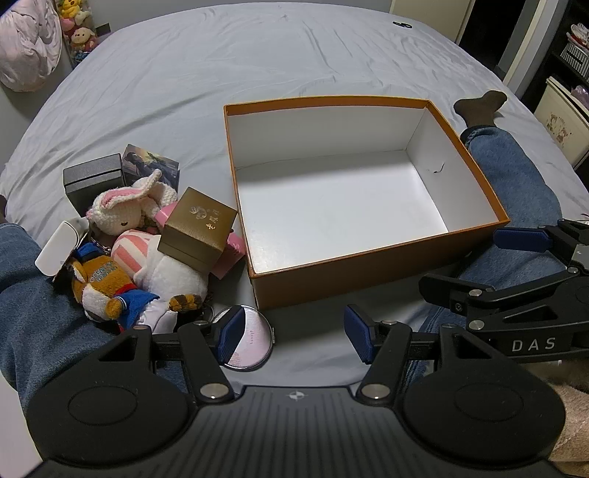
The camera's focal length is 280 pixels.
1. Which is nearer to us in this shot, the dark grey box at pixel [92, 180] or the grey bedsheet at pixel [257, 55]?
The dark grey box is nearer.
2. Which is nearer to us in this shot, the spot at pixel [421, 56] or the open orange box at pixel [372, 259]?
The open orange box at pixel [372, 259] is nearer.
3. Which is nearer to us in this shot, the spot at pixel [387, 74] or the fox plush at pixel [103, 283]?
The fox plush at pixel [103, 283] is nearer.
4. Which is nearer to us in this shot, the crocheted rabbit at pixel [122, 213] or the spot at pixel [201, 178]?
The crocheted rabbit at pixel [122, 213] is nearer.
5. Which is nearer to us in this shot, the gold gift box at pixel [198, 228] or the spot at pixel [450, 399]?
The spot at pixel [450, 399] is nearer.
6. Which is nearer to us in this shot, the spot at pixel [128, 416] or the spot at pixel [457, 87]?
The spot at pixel [128, 416] is nearer.
